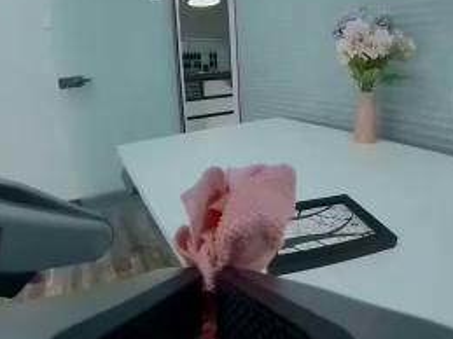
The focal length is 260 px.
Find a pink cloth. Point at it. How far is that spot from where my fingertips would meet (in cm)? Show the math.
Where the fingertips would meet: at (195, 261), depth ≈ 10.7 cm
Pink cloth: at (240, 210), depth ≈ 11.6 cm
Forward = object depth - fingertip depth = 11.6 - 10.7 = 0.9 cm
Right of the fingertips ≈ 2.0 cm
Down from the fingertips ≈ -2.0 cm
Distance = √(forward² + right² + down²) = √(0.9² + 2.0² + (-2.0)²) = 3.0 cm
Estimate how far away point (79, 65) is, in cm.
174.9
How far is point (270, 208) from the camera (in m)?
0.114
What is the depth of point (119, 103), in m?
1.907
